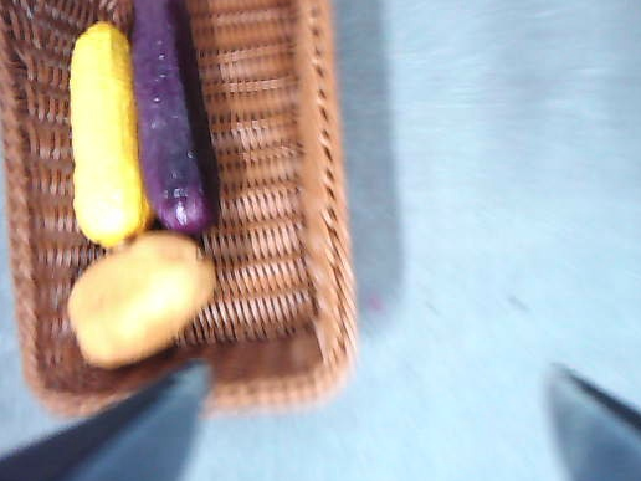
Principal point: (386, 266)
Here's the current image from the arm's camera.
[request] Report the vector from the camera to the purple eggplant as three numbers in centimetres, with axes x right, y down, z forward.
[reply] -11.9, -6.5, 31.8
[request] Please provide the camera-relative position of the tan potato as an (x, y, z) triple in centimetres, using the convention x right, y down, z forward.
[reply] -13.4, 1.8, 30.1
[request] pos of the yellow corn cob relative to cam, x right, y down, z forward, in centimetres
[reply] -15.5, -3.7, 31.7
